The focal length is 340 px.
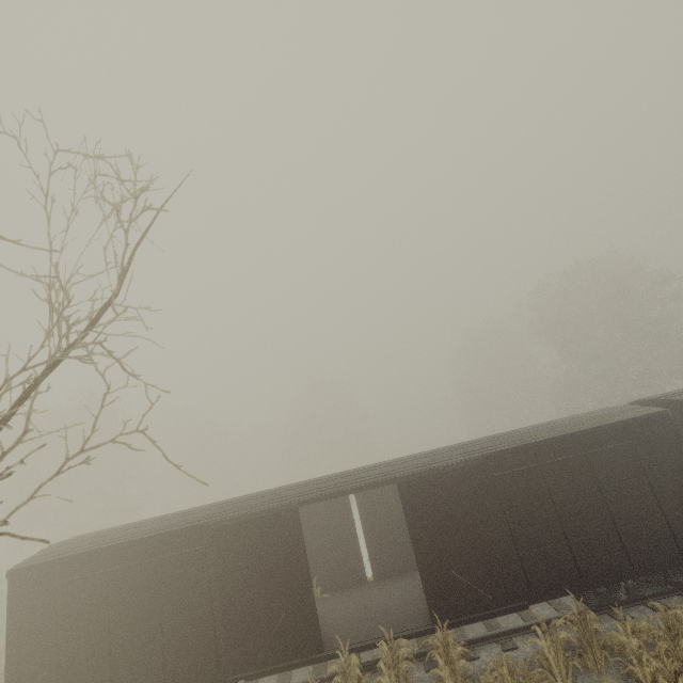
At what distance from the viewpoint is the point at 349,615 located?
32.4 feet

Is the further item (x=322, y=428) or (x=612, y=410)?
(x=322, y=428)

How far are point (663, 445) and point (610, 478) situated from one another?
1.79 m

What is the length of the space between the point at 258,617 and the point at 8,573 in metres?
6.84

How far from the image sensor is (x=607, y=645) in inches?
323

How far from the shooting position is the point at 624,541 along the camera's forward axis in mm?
8812

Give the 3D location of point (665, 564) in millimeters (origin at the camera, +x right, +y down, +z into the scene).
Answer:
(8203, 5635, 8648)

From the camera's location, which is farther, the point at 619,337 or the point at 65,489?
the point at 65,489

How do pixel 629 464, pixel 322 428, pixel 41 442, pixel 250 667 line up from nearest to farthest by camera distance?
pixel 250 667 → pixel 629 464 → pixel 41 442 → pixel 322 428

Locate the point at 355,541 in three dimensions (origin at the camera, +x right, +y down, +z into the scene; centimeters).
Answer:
(51, 706, 1205)

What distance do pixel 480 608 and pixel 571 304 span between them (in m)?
33.3

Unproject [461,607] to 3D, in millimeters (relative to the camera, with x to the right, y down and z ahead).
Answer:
(2999, 6652, 8531)

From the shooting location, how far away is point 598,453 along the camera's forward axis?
30.8ft

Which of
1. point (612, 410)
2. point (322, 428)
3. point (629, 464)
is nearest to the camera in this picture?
point (629, 464)

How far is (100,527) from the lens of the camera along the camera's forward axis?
111 feet

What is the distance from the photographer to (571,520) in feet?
29.5

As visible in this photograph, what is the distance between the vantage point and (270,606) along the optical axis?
8688mm

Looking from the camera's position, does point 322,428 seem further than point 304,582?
Yes
